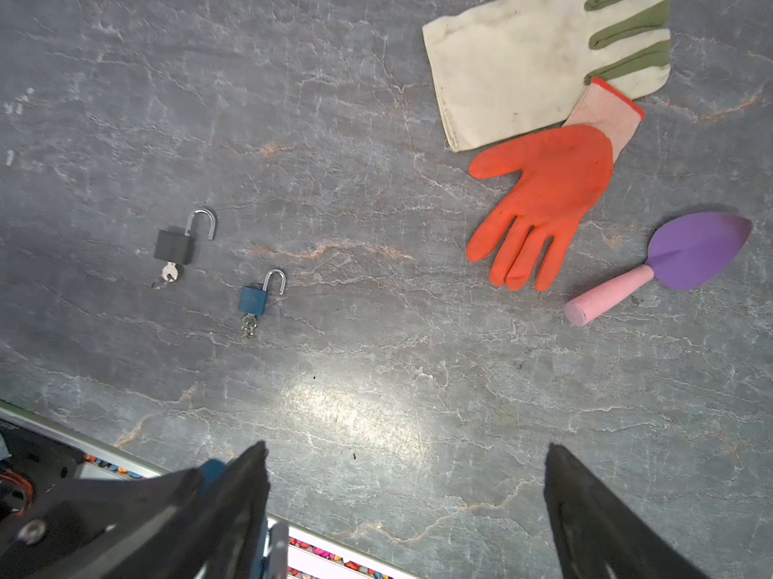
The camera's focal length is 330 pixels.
- Find the black padlock. Give the pixel, then the depth in m.
- (174, 245), 0.338 metres
- my fingertips and the orange glove: how far apart? In m, please. Reply in plain English.
- Around 0.303 metres, I'd say.
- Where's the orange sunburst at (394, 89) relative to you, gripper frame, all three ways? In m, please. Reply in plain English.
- I can't answer that: there isn't an orange sunburst in the photo.
- Give a pixel on a white glove, and its distance along the optical axis in m.
- (503, 75), 0.341 metres
